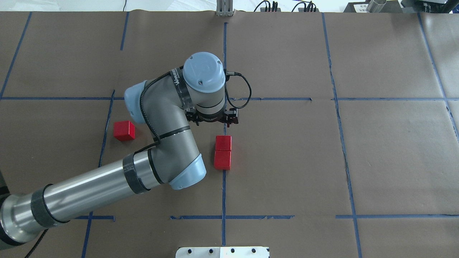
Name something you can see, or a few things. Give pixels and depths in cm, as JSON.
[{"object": "aluminium profile post", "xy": [224, 8], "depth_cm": 99.3}]
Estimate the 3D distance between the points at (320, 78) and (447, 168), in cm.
50.3
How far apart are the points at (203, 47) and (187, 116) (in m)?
0.407
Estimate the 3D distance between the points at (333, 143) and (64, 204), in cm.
76.2
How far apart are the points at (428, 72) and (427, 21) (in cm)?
25.6
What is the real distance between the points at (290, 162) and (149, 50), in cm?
67.3
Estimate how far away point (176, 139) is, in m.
0.469
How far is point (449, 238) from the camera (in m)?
0.739
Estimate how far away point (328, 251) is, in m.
0.727
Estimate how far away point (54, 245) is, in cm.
71.9
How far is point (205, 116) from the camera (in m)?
0.610
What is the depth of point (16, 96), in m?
0.891
